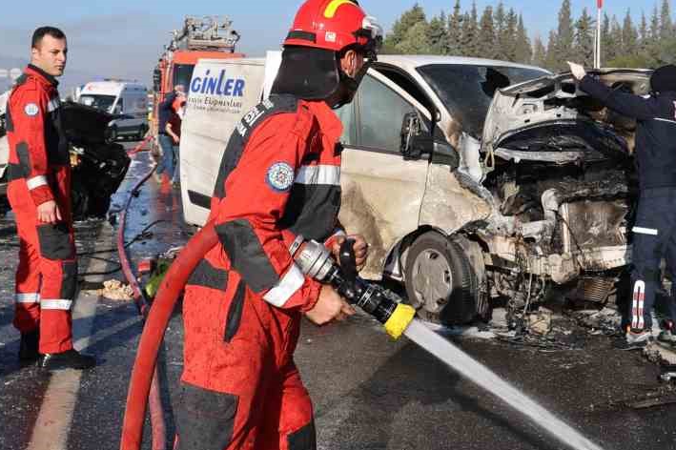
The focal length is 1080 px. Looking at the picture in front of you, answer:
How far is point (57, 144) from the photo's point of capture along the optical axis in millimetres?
6900

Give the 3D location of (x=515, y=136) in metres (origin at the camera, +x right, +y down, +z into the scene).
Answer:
(1.30, -0.65, 7.78)

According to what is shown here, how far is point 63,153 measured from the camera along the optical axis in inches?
274

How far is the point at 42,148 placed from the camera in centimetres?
672

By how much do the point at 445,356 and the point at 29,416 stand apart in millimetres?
2688

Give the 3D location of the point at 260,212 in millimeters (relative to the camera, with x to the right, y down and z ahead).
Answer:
(-223, -38, 3177)

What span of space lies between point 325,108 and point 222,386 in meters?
0.94

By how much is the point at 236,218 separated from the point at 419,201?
494 cm

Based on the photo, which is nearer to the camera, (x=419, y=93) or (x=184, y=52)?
(x=419, y=93)

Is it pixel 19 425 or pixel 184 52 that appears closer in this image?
pixel 19 425

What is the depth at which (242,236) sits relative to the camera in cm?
315

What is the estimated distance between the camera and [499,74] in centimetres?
901

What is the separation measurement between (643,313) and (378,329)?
1.96 meters

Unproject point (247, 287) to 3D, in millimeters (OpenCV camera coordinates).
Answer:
(-262, 182, 3181)

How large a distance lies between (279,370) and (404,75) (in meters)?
5.46

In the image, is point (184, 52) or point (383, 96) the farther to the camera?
point (184, 52)

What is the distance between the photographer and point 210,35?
30.1 m

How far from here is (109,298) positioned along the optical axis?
934 cm

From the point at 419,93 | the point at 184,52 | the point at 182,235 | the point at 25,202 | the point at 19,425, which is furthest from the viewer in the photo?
the point at 184,52

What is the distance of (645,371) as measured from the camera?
22.1ft

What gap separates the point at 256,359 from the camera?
3221 mm

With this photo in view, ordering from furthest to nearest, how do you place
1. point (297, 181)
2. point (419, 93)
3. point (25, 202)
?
point (419, 93), point (25, 202), point (297, 181)

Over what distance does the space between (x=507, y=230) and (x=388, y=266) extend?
1.12 meters
